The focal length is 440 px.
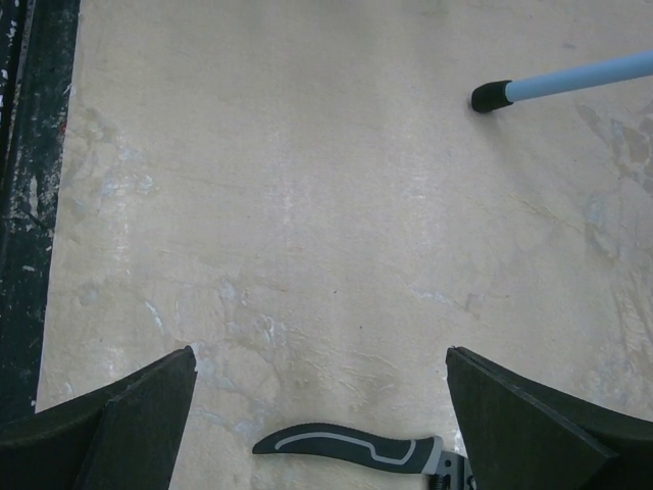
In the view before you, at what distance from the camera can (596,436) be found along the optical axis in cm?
6.7

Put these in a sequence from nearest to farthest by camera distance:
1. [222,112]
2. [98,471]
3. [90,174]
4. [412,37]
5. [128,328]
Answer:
[98,471] < [128,328] < [90,174] < [222,112] < [412,37]

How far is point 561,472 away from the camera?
76mm

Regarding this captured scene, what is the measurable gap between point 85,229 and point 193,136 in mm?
90

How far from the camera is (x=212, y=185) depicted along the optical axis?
0.943 feet

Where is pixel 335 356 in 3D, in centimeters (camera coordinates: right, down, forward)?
(0.5, 6.7, 26.4)

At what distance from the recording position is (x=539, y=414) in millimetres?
83

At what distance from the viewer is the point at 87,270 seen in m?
0.265

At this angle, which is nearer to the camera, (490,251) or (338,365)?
(338,365)

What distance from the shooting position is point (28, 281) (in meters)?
0.264

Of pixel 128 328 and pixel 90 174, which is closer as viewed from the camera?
pixel 128 328

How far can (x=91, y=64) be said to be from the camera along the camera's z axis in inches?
12.00

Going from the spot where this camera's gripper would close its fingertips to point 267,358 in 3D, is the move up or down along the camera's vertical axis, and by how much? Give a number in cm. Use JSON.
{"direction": "down", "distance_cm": 2.9}

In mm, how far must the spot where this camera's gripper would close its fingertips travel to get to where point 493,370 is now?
56

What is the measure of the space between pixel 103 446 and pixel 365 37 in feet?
1.065

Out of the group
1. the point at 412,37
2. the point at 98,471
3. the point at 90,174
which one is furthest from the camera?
the point at 412,37

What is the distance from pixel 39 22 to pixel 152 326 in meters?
0.234

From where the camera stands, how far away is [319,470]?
24.4cm

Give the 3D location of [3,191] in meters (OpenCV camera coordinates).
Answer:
(-0.202, -0.033, 0.274)

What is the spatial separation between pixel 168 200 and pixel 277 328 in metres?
0.107

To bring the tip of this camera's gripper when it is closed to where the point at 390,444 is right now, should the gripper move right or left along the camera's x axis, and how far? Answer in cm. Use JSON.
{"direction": "right", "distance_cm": 3.7}

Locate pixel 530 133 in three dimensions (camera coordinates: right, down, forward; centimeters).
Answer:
(14.9, -8.2, 32.3)

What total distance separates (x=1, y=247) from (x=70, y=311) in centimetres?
6.1

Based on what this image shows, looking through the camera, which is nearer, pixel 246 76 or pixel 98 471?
pixel 98 471

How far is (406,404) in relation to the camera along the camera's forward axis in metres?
0.259

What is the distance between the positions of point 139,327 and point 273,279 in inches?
3.28

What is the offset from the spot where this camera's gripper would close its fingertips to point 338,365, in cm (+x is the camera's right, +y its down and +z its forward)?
(0.9, 3.4, 11.6)
